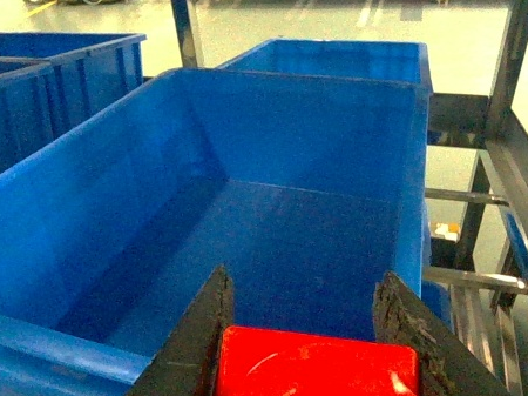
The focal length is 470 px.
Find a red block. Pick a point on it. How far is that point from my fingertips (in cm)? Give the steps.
Where the fingertips would meet: at (301, 283), depth ≈ 10.1 cm
Red block: at (317, 394), depth ≈ 6.5 cm
Ahead = object depth - fingertip depth = 6.5 - 10.1 = -3.6 cm
Right of the fingertips ≈ -0.1 cm
Down from the fingertips ≈ 0.7 cm
Total distance = √(ahead² + right² + down²) = √((-3.6)² + (-0.1)² + 0.7²) = 3.7 cm
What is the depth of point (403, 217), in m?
0.331
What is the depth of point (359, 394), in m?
0.065
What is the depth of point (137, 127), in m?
0.525
